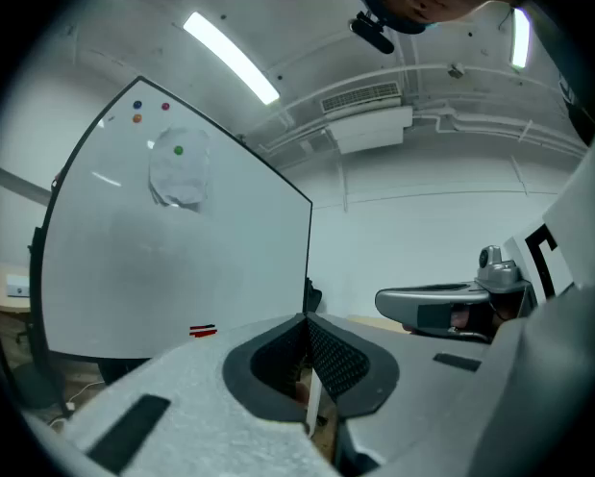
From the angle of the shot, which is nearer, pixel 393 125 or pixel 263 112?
pixel 393 125

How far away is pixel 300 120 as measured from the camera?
1786 millimetres

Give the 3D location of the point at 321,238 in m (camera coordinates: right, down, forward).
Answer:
(0.329, -0.007, 1.969)

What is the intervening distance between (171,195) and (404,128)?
2.56m

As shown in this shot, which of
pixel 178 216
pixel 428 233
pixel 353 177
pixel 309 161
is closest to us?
pixel 178 216

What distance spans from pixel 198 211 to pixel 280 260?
0.49 metres

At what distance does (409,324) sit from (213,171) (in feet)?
2.25

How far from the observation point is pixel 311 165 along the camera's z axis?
2.44 m

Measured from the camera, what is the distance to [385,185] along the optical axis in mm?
1677

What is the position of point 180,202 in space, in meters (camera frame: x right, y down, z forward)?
(-0.393, -0.122, 0.405)

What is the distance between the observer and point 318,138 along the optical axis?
6.920 ft

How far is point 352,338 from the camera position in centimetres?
6.4

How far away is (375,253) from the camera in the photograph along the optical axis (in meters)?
1.55

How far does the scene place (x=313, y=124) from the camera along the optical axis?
5.802ft

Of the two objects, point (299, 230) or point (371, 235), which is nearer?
point (299, 230)

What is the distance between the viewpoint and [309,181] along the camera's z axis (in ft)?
7.77

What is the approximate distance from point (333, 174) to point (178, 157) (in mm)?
2143

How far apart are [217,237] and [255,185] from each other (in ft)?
1.05

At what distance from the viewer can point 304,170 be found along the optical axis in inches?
98.39

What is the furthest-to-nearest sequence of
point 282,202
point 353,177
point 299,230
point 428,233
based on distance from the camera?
point 353,177, point 428,233, point 299,230, point 282,202

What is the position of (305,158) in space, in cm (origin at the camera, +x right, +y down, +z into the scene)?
(13.6, -146.2, 244.7)

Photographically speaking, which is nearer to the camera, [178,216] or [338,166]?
[178,216]

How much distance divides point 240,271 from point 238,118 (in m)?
2.35
